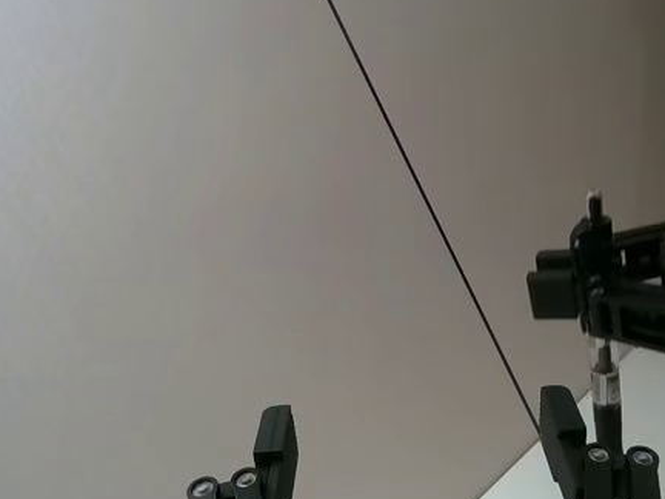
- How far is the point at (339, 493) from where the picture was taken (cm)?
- 52.9 cm
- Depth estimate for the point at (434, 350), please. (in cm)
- 57.6 cm
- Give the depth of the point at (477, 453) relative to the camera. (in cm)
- 58.9 cm
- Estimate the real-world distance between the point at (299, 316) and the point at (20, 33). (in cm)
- 29.8 cm
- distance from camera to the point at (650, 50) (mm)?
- 725 mm
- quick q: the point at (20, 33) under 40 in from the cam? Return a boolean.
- true
